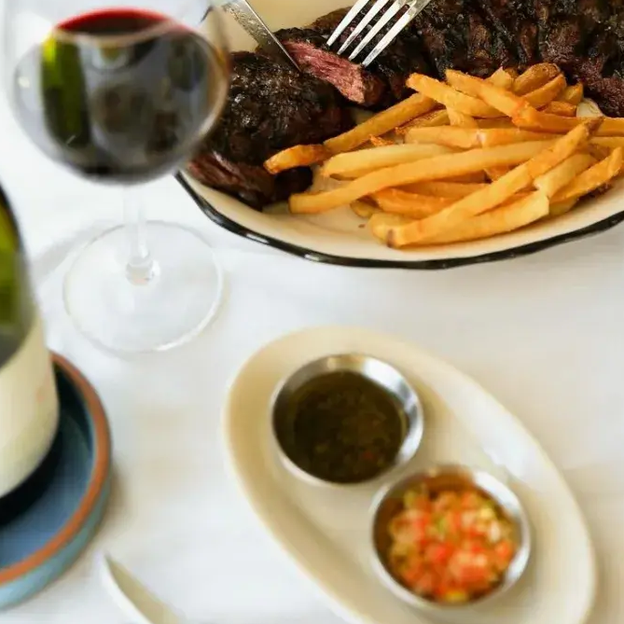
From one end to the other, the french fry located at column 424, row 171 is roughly 15.7 cm.
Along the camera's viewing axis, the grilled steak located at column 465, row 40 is 92.1 cm out.
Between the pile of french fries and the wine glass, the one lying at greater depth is the pile of french fries.
